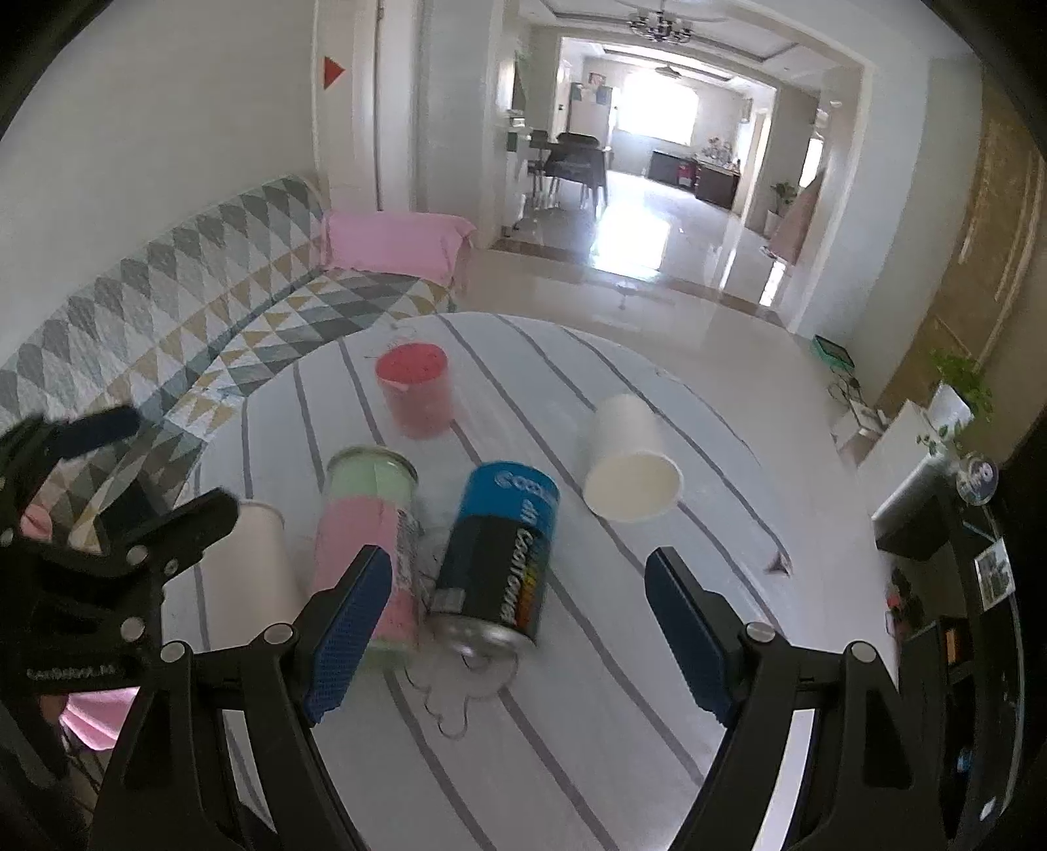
Prompt: How wide is the pink cup at x=417, y=390, so I know how far to open the claw, in millimeters? Roughly is fine.
Response: 52

Prompt: Length of the pink cup at x=417, y=390 (longest side), in millimeters? Roughly is fine.
Response: 83

Prompt: Estimate how far from the lens the white paper cup at x=627, y=459 is. I need it in millimeters. Roughly is fine.
Response: 262

Prompt: What's the range from the camera to the pink cup at x=417, y=390, in millimeters? Roughly is fine.
Response: 292

